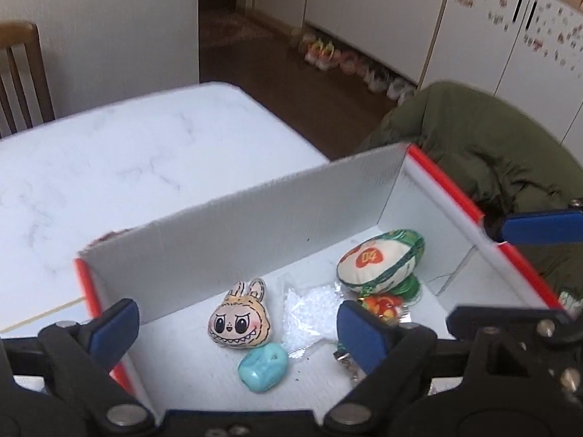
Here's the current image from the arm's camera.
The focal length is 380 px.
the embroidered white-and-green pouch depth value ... 27.4 cm
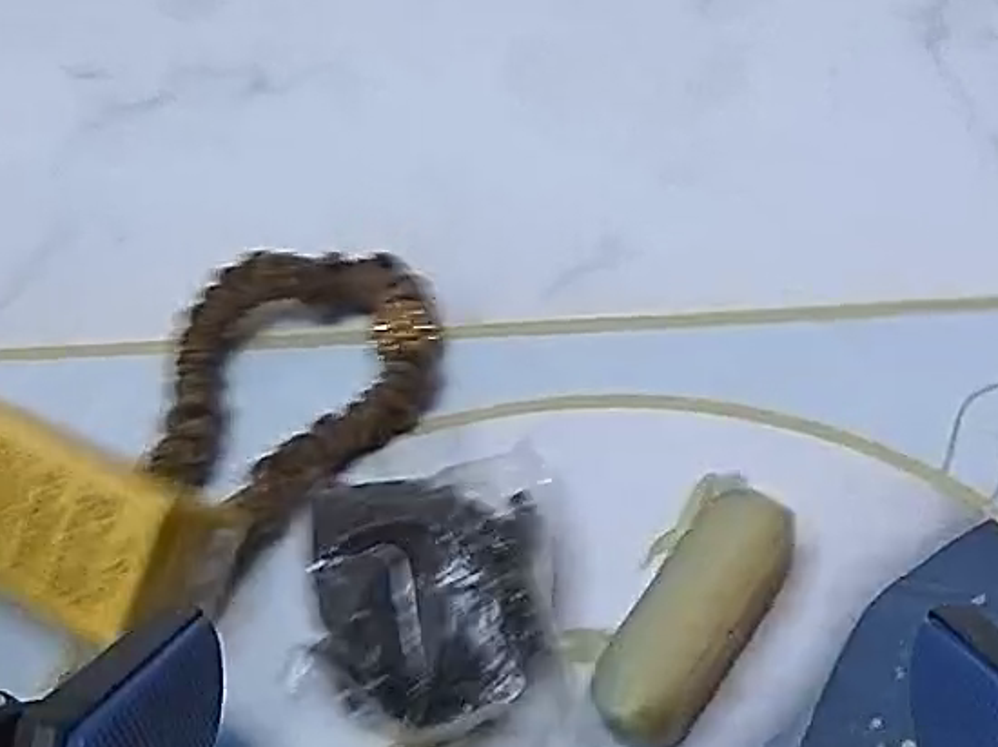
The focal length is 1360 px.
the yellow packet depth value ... 24.9 cm
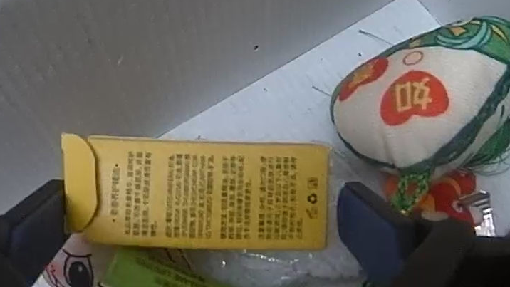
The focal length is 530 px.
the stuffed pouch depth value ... 15.4 cm
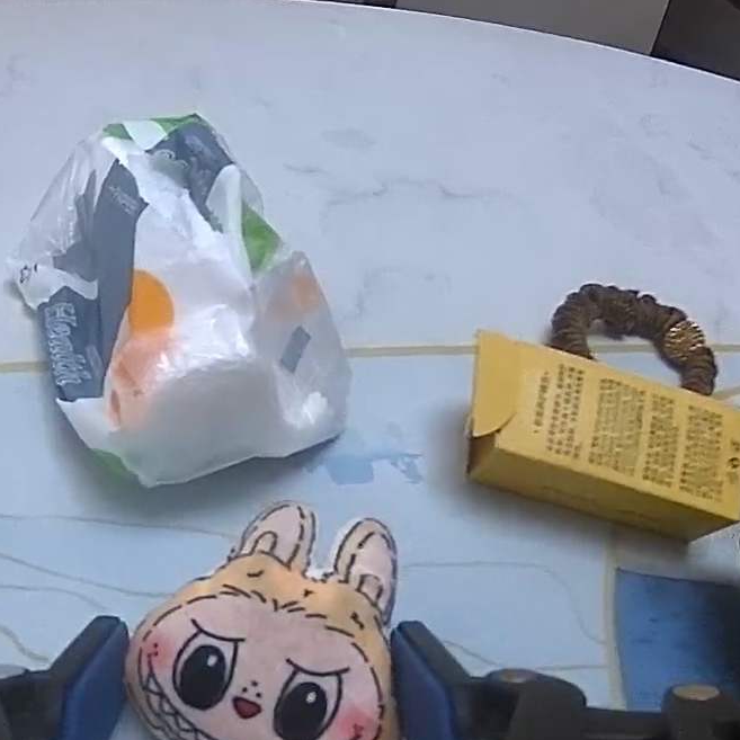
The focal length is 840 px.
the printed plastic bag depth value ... 17.6 cm
